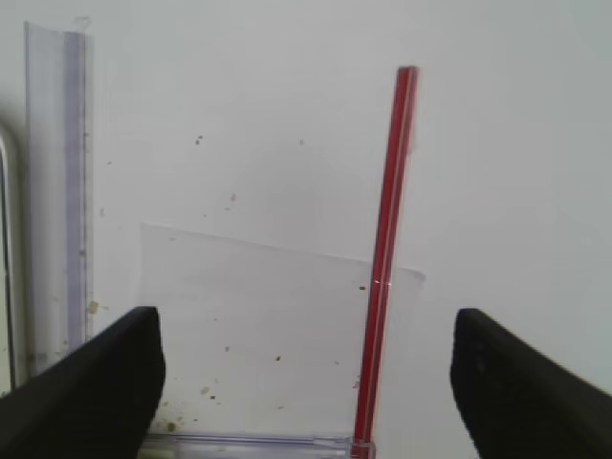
How far into the scene is the point at [22, 152], counting from the camera?
1. 11.1cm
2. 23.7cm
2.
How far into the scene is the point at [518, 51], counting from the camera?
1. 87.0cm
2. 23.4cm
3. 45.1cm
2.
How far into the scene is the point at [120, 73], counting from the camera?
1. 23.1cm
2. 12.2cm
1.
How far into the scene is the point at [132, 44], counting from the camera?
1. 48.6cm
2. 22.8cm
2.
How far into the scene is the point at [304, 75], counting from the camera?
1. 23.3cm
2. 12.9cm
3. 42.1cm
4. 7.2cm
1.
How far into the scene is the point at [261, 86], counting from the camera?
1. 23.4cm
2. 50.4cm
1.
Find the depth of the point at [108, 50].
1. 22.8cm
2. 42.8cm
3. 6.5cm
4. 12.2cm
1.
